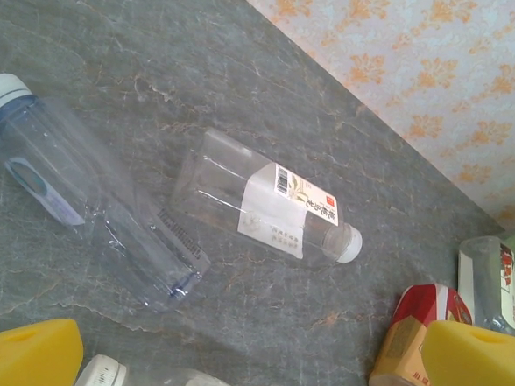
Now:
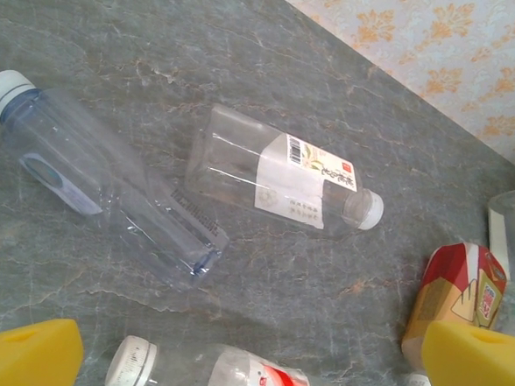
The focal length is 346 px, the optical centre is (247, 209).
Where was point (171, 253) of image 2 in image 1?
[151, 272]
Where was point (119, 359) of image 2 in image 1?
[86, 379]
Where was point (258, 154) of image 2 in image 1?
[246, 179]
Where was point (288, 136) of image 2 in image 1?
[277, 166]
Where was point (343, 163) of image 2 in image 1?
[327, 196]
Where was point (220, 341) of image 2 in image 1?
[190, 366]
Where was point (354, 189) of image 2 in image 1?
[335, 223]
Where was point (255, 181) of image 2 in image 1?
[240, 206]
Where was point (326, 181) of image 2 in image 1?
[309, 212]
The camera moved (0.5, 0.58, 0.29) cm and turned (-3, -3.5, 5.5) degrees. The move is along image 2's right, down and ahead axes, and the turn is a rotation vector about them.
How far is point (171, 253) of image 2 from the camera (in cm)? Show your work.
Same point in image 1: (151, 272)
Lens distortion: small
Corrected for the turn = (151, 272) rotated by (3, 3.5, -5.5) degrees = (180, 260)
Disparity in x = 180 - 171 = 9 px, too small to triangulate
Estimated depth ≈ 22.5 cm
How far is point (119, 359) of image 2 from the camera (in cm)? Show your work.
Same point in image 1: (86, 379)
Lens distortion: small
Corrected for the turn = (86, 379) rotated by (3, 3.5, -5.5) degrees = (130, 366)
Disparity in x = 130 - 119 = 11 px
Pixels from centre = 130 - 247 = -117 px
Depth = (focal length * move right - pixels from centre * move ahead) / disparity = (346 * 0.5 - (-117) * 0.29) / 11 = (173 - (-33.93)) / 11 = 206.93 / 11 = 18.8 cm
